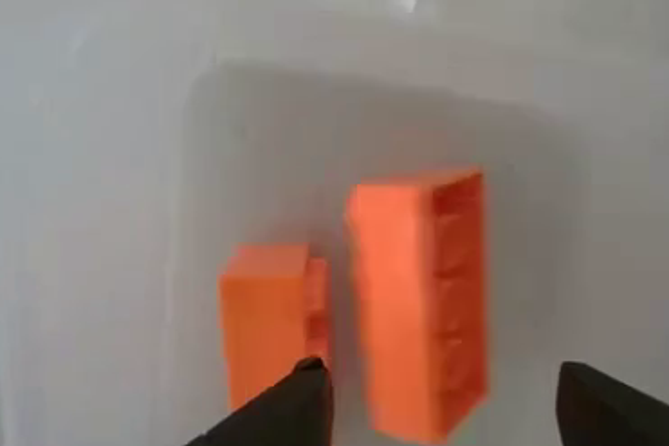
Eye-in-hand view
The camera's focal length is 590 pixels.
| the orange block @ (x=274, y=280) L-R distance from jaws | Left 0.03 m. |
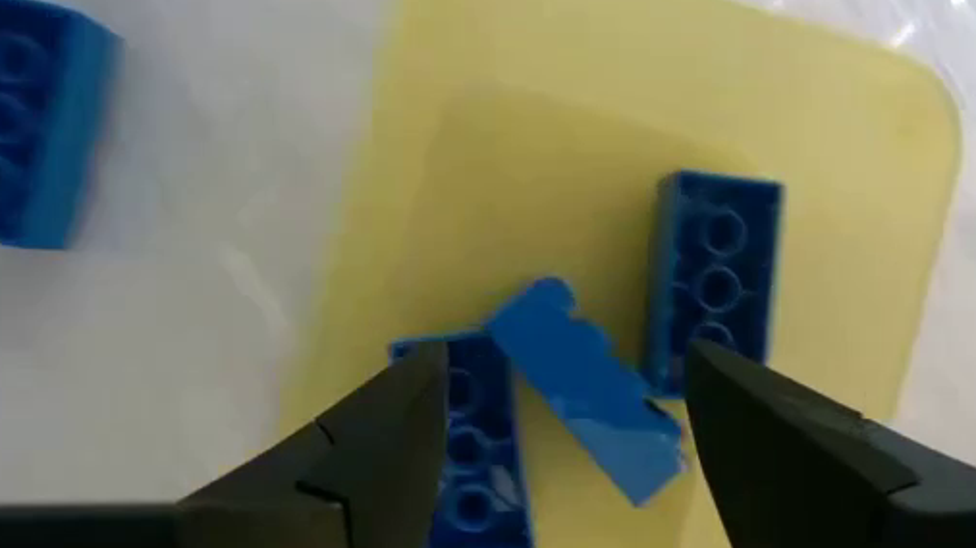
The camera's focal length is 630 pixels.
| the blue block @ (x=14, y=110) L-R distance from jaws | Left 0.14 m. |
